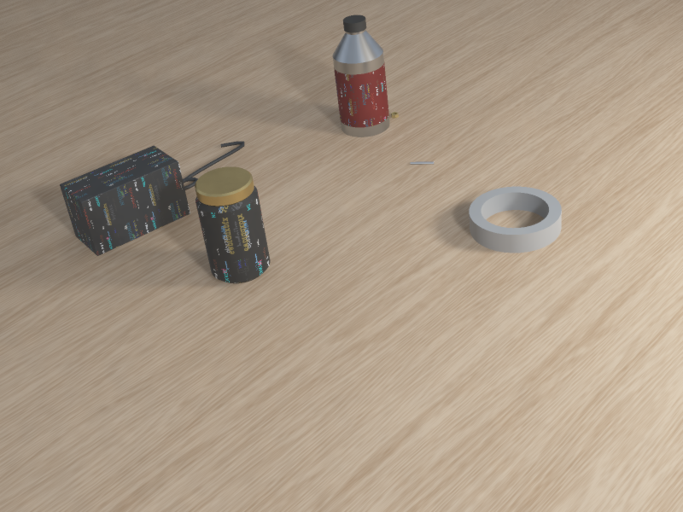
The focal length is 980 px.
depth at the bottle @ <360, 81>: 129.5cm.
straight-line distance the jar @ <232, 224> to the bottle @ <360, 81>: 35.7cm.
point <134, 194> ↔ the box @ <125, 199> distance: 1.2cm.
how much farther point <144, 187> is than point <571, 321>: 19.7cm.
the box @ <125, 199> camera depth: 115.5cm.
the jar @ <232, 224> z distance from camera: 103.4cm.
